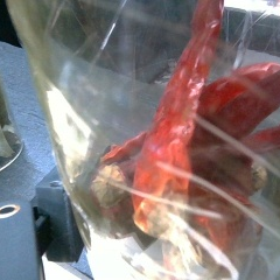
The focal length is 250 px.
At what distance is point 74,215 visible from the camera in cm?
7.4

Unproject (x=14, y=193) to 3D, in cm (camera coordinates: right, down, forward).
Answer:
(-8.3, 3.5, 17.7)

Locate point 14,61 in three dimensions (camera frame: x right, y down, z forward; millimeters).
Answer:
(-160, -102, 343)

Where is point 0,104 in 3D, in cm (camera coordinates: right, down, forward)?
(-9.4, -2.4, 18.2)

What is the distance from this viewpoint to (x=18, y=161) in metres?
0.200

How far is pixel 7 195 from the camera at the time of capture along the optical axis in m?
0.175

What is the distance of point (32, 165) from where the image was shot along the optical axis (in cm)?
19.8

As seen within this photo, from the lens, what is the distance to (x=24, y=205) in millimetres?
68

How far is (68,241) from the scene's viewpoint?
7.2 centimetres

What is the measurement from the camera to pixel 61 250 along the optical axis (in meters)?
0.073

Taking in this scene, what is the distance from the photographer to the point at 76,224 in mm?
75

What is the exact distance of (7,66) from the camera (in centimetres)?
33.3
